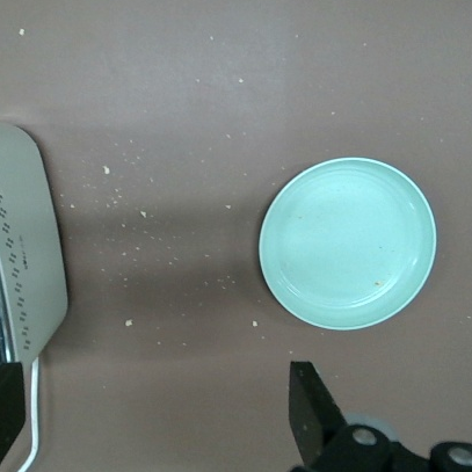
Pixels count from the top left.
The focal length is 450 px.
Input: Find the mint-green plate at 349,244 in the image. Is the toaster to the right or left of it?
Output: left
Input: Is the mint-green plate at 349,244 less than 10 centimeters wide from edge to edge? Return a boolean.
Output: false
